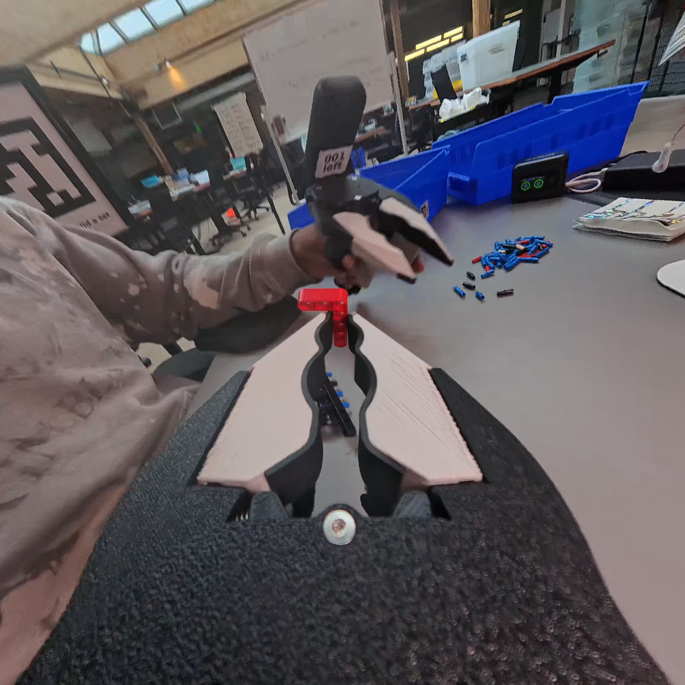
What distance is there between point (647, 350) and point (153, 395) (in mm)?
455

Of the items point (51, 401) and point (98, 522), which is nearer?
point (98, 522)

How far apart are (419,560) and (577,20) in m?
7.07

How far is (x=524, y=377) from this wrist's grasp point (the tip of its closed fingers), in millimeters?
168

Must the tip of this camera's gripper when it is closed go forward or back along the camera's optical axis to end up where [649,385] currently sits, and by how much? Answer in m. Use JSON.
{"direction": "forward", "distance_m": 0.040}

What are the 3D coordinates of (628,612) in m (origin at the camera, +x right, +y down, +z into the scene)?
(0.121, 0.115, 0.122)

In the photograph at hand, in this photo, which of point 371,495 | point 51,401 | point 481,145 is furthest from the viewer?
point 481,145

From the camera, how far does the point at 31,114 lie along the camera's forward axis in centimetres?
54.2

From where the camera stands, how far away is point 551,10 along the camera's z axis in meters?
4.47

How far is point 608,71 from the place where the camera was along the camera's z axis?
4.00m

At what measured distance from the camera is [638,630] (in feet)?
0.39

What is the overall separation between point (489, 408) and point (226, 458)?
0.20 meters

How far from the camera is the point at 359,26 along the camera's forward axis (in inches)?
72.19

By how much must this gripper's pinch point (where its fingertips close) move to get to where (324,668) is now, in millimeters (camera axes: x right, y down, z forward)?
(-2, 57, -115)

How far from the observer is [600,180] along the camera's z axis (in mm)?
460

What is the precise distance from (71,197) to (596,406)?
912 millimetres

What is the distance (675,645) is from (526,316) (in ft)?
0.74

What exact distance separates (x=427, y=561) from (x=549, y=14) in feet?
24.75

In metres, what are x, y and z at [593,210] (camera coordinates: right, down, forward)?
(0.352, -0.185, 0.403)

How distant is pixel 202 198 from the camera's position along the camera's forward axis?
13.381 feet

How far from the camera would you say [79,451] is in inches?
9.49

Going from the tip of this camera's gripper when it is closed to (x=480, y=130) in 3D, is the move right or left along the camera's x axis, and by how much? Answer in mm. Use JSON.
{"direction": "right", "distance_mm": 309}

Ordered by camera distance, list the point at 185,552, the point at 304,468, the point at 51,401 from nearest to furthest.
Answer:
1. the point at 185,552
2. the point at 304,468
3. the point at 51,401

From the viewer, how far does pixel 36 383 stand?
24.5 centimetres

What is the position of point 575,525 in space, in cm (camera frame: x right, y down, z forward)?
(4.6, 3.6, 5.7)

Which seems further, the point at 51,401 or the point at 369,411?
the point at 51,401
